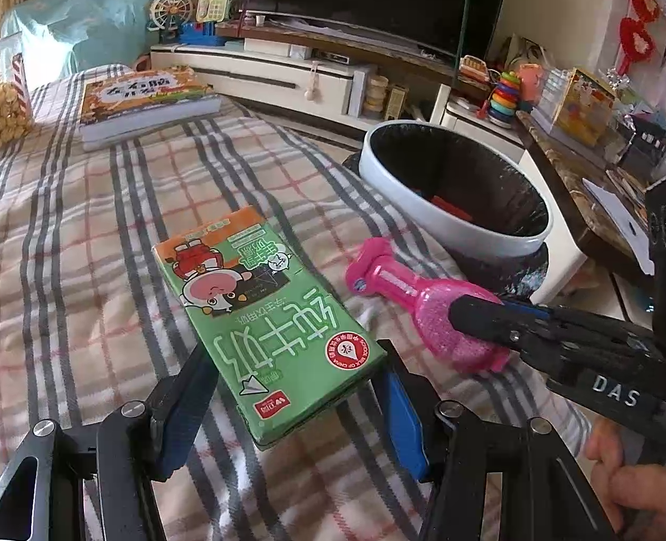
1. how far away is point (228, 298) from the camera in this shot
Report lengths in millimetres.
101 millimetres or so.
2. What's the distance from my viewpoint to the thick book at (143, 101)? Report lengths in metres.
Roughly 0.273 metres from the viewpoint.
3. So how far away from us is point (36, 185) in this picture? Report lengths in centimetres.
About 19.1 centimetres from the camera.
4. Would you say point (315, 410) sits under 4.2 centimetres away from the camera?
no
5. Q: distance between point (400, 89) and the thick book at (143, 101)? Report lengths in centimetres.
Close to 122.4 centimetres.
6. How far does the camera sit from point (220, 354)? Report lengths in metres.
That's 0.088 metres.
